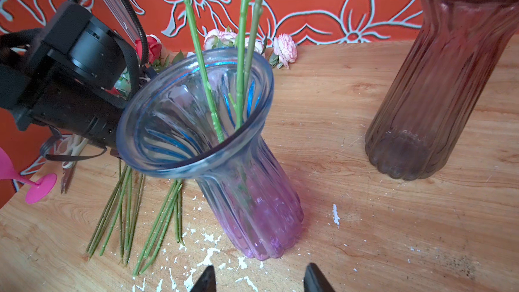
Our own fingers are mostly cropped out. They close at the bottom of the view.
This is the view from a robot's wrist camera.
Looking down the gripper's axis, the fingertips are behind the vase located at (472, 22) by one hundred two millimetres.
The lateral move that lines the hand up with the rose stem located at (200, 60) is forty-six millimetres left.
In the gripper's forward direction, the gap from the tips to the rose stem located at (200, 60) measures ninety-five millimetres.
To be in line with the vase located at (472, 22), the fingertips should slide one hundred forty-five millimetres right.
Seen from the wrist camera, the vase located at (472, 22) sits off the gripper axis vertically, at one hundred eight millimetres up.
